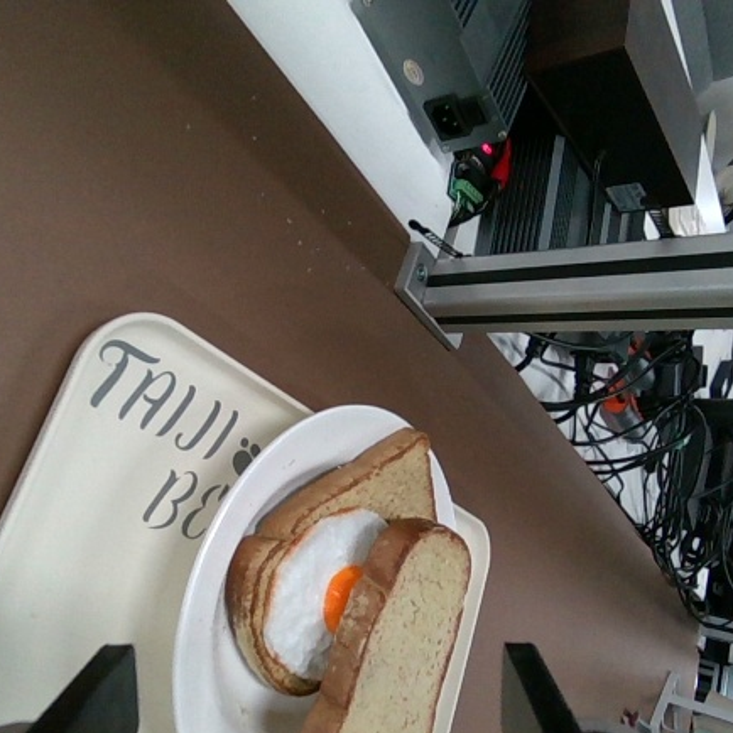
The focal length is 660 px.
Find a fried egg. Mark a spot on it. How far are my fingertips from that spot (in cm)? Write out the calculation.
Where the fingertips would meet: at (321, 660), depth ≈ 16.4 cm
Fried egg: at (316, 575), depth ≈ 32.9 cm
Ahead = object depth - fingertip depth = 32.9 - 16.4 = 16.5 cm
Right of the fingertips ≈ -1.3 cm
Down from the fingertips ≈ 1.9 cm
Distance = √(ahead² + right² + down²) = √(16.5² + (-1.3)² + 1.9²) = 16.7 cm
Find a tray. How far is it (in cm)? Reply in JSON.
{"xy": [156, 423], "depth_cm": 29.3}
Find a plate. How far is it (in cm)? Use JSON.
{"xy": [238, 727], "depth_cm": 33.9}
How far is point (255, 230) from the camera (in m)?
0.335
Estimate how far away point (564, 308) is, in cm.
39.0
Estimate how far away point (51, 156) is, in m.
0.251
